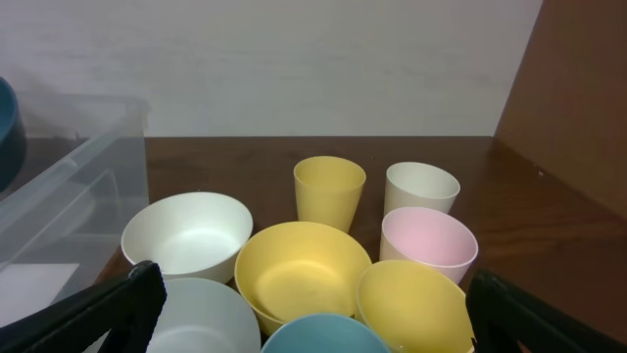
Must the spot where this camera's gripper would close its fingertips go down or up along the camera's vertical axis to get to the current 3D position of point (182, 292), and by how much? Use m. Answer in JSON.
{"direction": "down", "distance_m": 0.058}

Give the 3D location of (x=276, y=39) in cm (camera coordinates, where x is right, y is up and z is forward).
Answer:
(-5.8, 23.2, 54.3)

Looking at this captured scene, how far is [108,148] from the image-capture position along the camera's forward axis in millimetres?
288

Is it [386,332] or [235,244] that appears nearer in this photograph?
[386,332]

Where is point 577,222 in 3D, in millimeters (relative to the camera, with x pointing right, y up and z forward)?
(377, -66, 444)

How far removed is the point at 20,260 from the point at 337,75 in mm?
512

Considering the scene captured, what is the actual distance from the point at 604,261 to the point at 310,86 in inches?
19.37

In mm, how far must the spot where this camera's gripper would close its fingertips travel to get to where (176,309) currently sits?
206

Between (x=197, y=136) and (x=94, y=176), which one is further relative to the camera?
(x=197, y=136)

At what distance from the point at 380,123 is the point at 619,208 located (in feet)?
1.30

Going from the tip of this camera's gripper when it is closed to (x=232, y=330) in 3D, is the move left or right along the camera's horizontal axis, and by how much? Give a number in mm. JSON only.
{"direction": "left", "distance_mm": 61}

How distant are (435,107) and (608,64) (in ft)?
0.87

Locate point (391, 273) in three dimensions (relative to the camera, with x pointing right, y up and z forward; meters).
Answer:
(0.060, -0.073, 0.236)

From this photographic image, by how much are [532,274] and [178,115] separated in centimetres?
58.1

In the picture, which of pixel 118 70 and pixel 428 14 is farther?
pixel 428 14

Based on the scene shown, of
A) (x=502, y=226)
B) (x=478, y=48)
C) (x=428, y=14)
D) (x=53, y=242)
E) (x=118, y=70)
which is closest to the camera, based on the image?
(x=53, y=242)

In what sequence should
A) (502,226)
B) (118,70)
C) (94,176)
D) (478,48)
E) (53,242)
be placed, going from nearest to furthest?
(53,242), (94,176), (502,226), (118,70), (478,48)

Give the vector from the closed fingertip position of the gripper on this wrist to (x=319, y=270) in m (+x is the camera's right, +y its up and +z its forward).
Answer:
(0.010, -0.064, 0.236)

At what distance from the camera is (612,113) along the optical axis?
47.2 cm

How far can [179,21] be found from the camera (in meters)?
0.51

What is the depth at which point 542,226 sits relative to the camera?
16.89 inches

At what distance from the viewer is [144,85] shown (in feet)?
1.78

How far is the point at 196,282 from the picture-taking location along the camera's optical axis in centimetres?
25.1

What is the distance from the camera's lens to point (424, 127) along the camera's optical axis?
0.67 meters

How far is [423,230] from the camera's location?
30.7 centimetres

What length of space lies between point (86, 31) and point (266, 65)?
0.28m

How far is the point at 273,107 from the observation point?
0.60 metres
